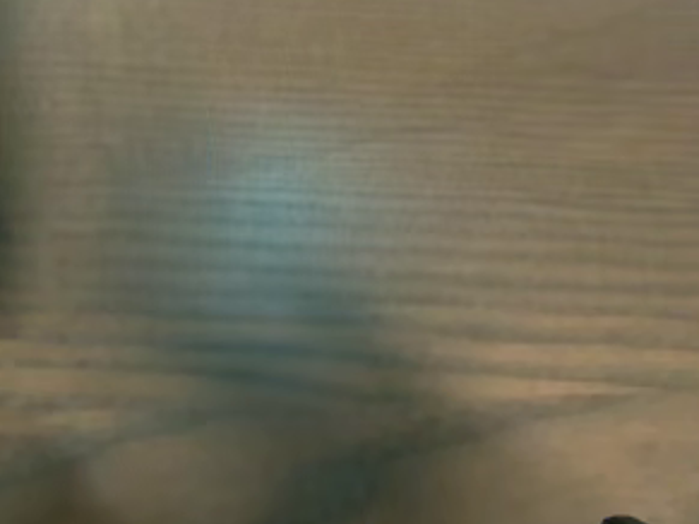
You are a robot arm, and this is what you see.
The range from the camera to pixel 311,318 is 0.200 m.
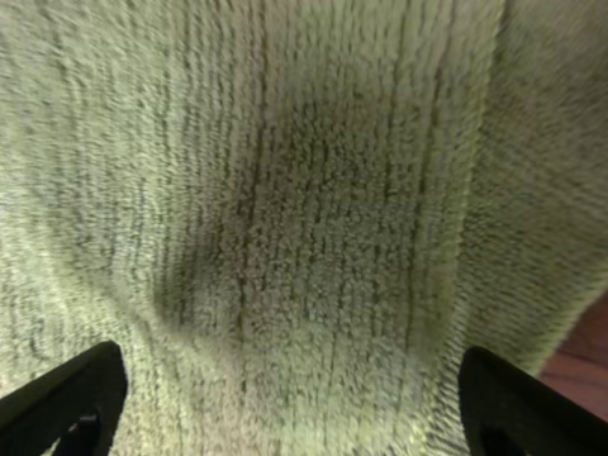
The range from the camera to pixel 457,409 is 0.108 m.
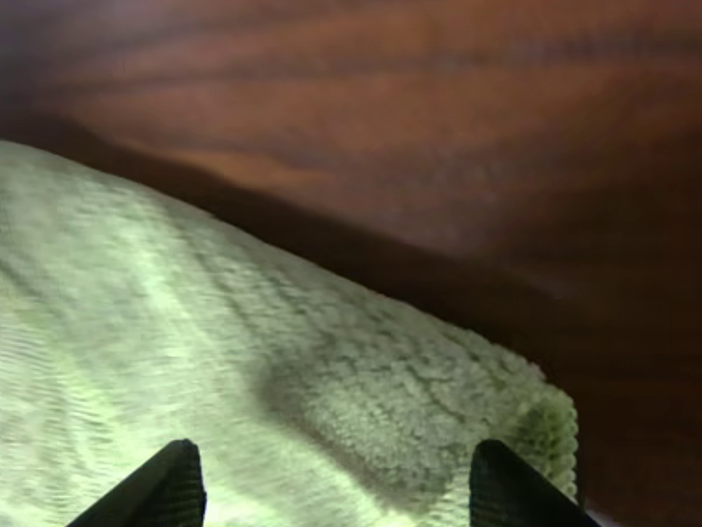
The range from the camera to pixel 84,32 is 0.170 m.
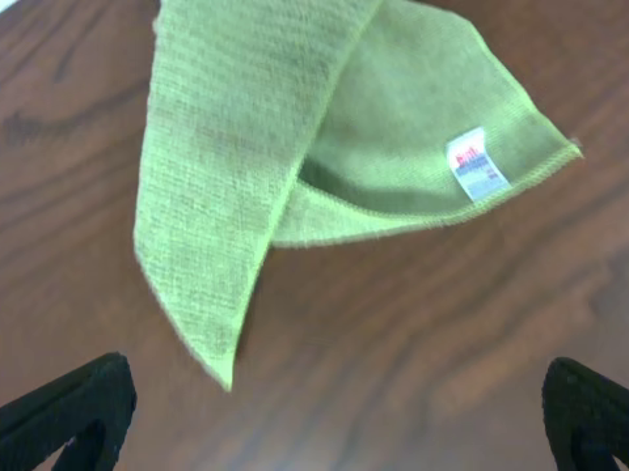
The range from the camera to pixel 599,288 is 0.211 m.
